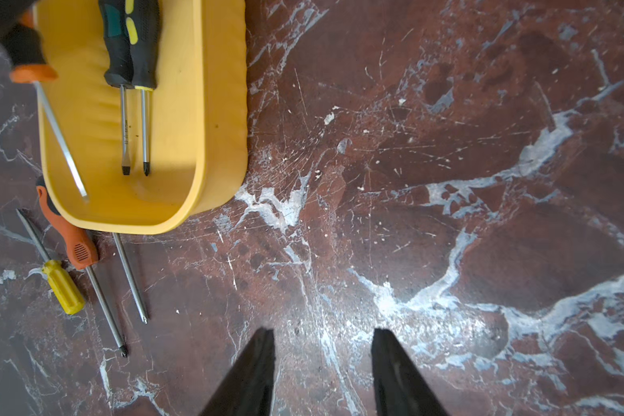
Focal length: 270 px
What is the lateral distance, with direction, from the gripper tips to the yellow-handled screwdriver located at column 69, row 296 (meters)? Answer in JSON. Positive means right.
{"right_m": -0.279}
how far till the fingertips are even with the yellow-handled screwdriver located at column 69, row 296
[meters] Answer in JSON.
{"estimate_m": 0.152}
